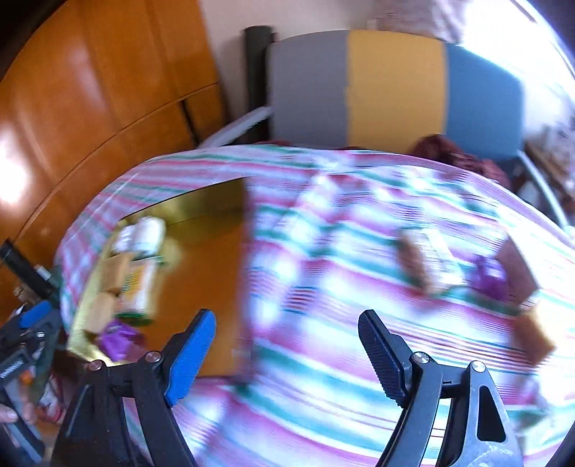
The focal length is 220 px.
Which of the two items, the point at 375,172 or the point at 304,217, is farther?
the point at 375,172

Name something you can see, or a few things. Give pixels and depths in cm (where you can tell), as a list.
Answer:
- tan block (536, 336)
- purple packet (489, 278)
- brown bar (413, 264): 22.7 cm
- tray (212, 273): 27.2 cm

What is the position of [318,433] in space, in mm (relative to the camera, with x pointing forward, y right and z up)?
(138, 27, -156)

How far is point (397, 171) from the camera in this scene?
33.5cm

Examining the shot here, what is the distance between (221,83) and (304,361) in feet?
5.131

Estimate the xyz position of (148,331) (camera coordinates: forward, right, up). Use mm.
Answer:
(230, -178, -105)

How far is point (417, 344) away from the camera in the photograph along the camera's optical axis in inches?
6.93

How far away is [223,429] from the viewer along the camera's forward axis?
0.150m

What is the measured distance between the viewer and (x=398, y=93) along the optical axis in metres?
0.577

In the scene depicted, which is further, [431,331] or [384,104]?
[384,104]

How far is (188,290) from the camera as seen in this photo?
10.32 inches

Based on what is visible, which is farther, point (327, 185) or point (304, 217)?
point (327, 185)

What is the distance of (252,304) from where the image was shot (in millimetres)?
233

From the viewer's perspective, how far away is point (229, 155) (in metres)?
0.486

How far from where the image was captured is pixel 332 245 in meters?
0.265

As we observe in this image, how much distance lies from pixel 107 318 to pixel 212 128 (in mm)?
1300

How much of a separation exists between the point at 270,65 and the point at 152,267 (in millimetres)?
968

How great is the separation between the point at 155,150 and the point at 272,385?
1.167 m
